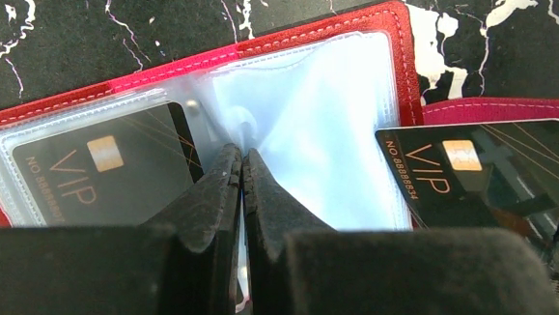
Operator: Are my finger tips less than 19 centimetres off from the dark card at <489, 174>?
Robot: Yes.
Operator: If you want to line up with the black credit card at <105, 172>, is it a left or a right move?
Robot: Left.
